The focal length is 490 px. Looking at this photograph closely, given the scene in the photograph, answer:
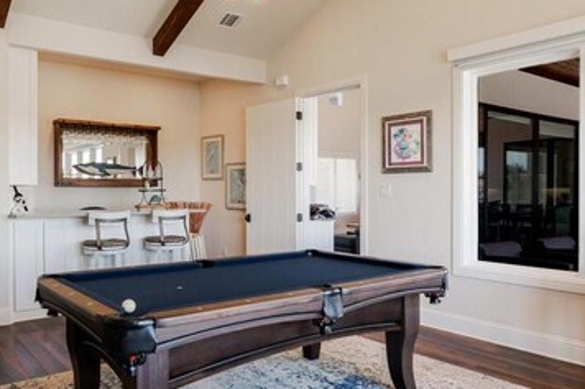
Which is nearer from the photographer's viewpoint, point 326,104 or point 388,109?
point 388,109

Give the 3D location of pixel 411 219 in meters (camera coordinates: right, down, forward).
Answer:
(1.09, 0.23, 4.89)

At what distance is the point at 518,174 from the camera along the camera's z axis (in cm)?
552

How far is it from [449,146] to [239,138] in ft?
10.8

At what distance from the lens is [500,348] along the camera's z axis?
4272 mm

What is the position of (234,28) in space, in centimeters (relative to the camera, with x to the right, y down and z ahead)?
(-72, -196, 572)

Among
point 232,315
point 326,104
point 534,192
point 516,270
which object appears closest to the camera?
point 232,315

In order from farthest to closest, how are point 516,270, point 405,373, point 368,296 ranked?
point 516,270 > point 405,373 > point 368,296

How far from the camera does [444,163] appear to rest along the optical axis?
465 cm

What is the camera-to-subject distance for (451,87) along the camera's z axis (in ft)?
15.1

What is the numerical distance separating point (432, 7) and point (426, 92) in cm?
77

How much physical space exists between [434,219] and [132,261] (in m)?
3.20

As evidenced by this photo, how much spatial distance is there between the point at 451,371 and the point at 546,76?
3509mm

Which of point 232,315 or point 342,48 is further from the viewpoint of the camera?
point 342,48

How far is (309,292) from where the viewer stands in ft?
7.68

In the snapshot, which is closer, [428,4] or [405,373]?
[405,373]

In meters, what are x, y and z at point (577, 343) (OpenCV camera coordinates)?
(2.07, 1.11, 4.02)

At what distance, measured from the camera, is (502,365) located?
3.88 meters

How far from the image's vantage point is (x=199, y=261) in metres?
3.11

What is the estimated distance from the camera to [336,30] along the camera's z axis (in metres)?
5.52

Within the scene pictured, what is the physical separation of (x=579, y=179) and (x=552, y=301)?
0.95 meters

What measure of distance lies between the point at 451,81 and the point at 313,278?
2616 mm

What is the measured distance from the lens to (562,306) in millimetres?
4103
